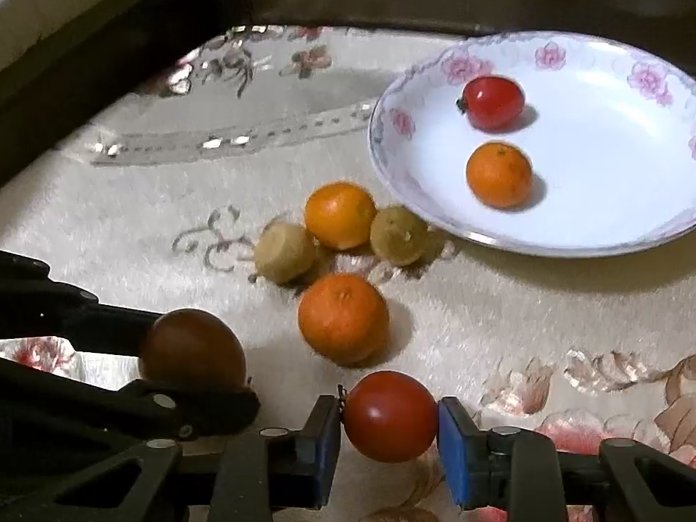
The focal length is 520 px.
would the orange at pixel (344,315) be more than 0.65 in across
yes
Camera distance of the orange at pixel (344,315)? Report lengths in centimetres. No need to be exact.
roughly 19 cm
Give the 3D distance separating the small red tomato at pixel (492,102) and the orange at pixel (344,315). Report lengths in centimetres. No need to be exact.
roughly 14 cm
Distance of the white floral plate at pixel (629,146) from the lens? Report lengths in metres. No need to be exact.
roughly 0.25 m
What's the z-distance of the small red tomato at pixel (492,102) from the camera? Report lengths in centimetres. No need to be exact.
roughly 26 cm
